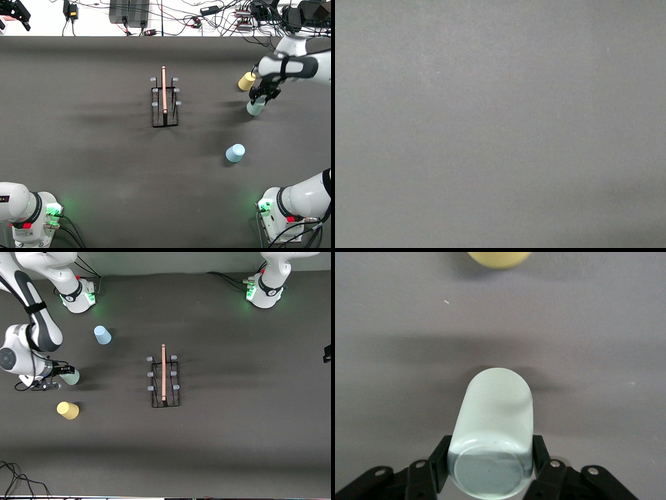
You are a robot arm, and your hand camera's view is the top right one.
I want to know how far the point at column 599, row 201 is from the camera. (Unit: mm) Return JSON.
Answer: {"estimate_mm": 574}
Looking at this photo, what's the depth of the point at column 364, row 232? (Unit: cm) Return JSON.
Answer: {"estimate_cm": 60.8}
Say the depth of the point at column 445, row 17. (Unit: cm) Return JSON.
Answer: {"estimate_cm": 57.6}
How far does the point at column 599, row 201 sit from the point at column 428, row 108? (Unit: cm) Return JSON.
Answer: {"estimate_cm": 25.8}
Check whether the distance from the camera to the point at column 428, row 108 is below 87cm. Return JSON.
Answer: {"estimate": true}
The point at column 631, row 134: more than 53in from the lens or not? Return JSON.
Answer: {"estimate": false}
